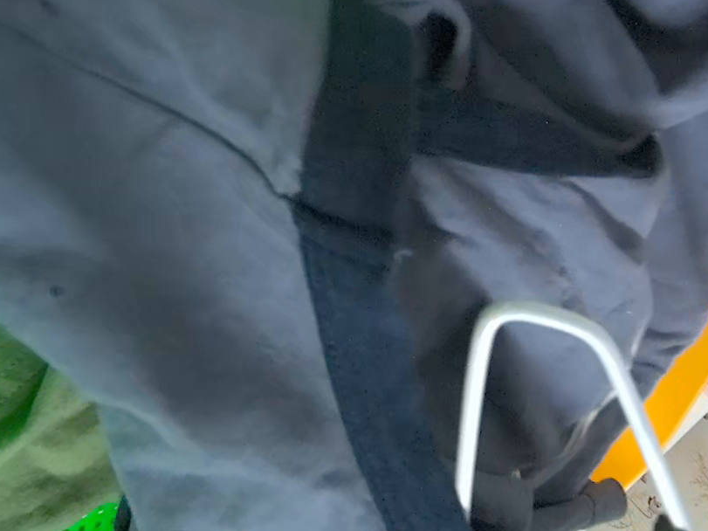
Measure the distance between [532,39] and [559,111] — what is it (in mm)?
19

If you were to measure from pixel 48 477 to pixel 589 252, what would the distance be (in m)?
0.199

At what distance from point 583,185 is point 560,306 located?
3.4 cm

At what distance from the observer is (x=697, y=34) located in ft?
0.476

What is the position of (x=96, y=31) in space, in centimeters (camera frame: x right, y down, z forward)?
(-3.7, -3.2, 9.0)

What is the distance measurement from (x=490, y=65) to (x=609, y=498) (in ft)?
0.706

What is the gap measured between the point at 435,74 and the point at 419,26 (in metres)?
0.012

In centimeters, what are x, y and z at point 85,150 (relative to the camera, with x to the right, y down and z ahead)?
(-4.0, -1.7, 9.6)

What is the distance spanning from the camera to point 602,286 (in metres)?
0.163

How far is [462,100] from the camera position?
5.43 inches

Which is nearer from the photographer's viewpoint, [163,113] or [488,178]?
[163,113]

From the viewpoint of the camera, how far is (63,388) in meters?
0.199

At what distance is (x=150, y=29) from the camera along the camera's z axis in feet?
0.292

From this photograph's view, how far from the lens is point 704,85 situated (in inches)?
5.69

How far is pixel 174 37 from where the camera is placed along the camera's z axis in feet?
0.292

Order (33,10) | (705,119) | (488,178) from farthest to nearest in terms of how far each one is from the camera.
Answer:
1. (705,119)
2. (488,178)
3. (33,10)

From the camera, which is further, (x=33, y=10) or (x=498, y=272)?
(x=498, y=272)

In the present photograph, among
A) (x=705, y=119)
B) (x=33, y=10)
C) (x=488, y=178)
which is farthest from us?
(x=705, y=119)

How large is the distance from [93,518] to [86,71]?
252 mm

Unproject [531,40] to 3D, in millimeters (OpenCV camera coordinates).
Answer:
(47, -55, 145)

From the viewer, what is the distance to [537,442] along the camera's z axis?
19.4cm

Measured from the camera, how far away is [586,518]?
10.42 inches

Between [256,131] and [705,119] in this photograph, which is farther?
[705,119]
